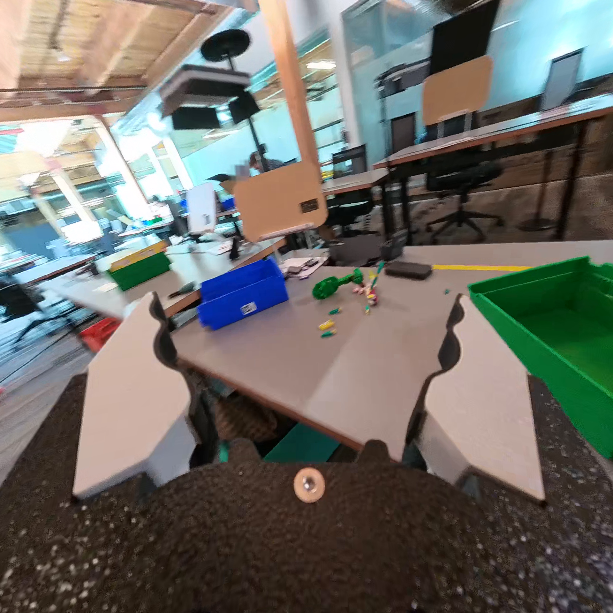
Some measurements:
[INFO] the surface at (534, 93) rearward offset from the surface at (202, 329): 1.89 m.
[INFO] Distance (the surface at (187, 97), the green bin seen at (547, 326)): 1.18 m.
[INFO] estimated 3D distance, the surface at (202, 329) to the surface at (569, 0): 4.22 m.
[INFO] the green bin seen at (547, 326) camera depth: 0.48 m.
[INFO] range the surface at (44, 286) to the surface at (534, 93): 5.05 m.
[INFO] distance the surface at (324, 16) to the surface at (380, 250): 4.23 m.
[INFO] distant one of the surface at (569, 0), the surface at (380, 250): The surface at (569, 0).
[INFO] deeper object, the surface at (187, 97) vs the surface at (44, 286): The surface at (44, 286).
